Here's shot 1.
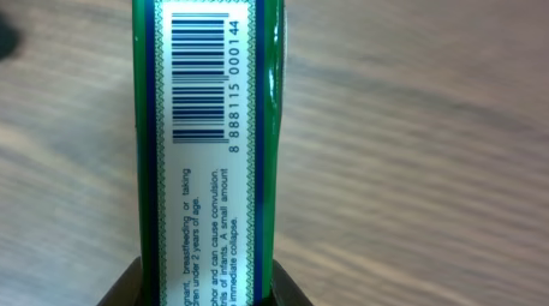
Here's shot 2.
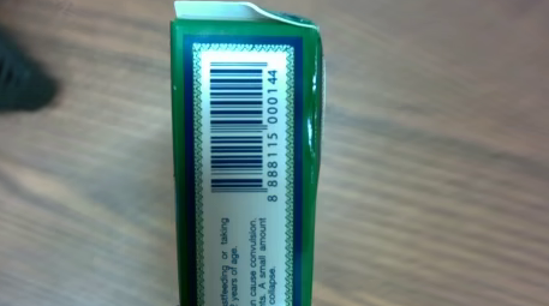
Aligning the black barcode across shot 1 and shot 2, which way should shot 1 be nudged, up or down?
down
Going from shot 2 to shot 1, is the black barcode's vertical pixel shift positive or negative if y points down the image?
negative
